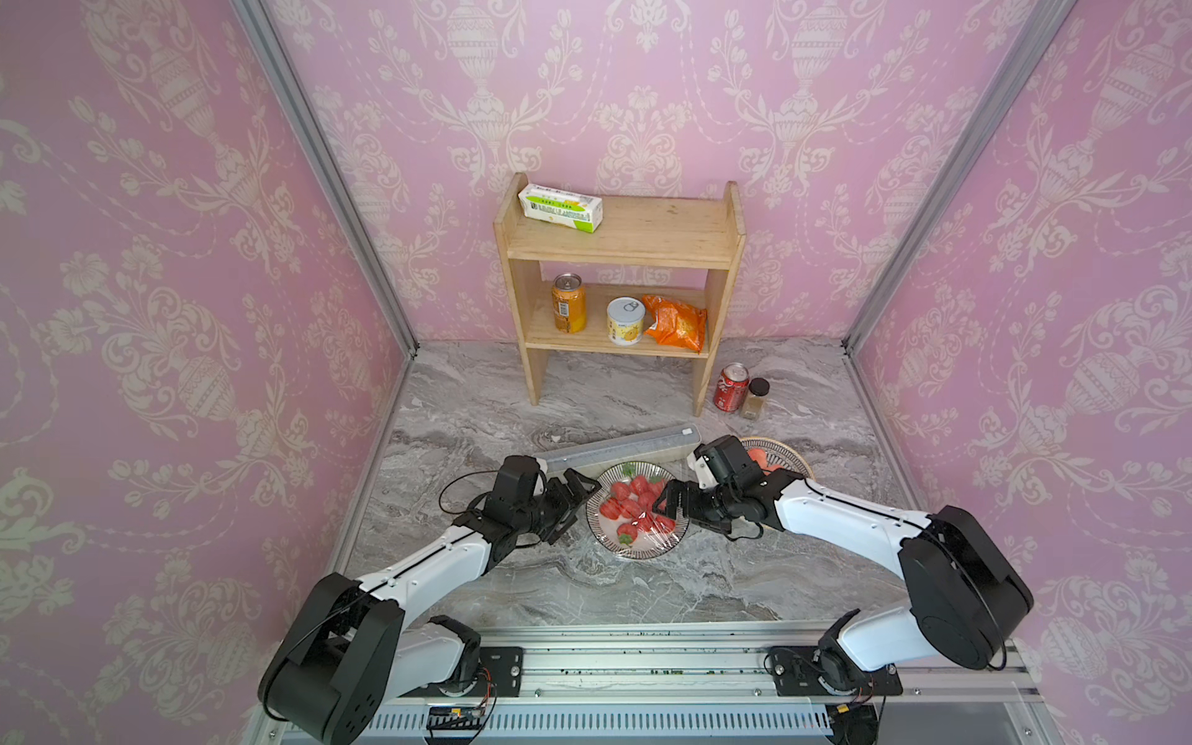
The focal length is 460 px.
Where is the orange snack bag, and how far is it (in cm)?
(676, 323), 90.3 cm
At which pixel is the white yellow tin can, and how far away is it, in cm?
(625, 315), 90.4 cm
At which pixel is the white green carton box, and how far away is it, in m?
(583, 210), 0.776 m
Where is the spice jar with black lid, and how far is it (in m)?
(759, 387), 1.011 m
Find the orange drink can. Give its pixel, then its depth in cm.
(568, 290), 87.4 cm
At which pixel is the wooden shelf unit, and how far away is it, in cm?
(709, 236), 80.2 cm
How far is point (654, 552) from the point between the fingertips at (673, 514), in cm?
7.9
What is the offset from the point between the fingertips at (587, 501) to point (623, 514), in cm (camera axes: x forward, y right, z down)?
3.3, 6.8, 3.4
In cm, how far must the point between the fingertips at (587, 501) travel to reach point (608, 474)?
9.7
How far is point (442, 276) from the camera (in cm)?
110.0
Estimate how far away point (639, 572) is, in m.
0.86
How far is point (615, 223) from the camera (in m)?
0.82
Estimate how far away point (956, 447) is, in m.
0.91
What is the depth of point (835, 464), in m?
1.00
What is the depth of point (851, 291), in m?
1.14
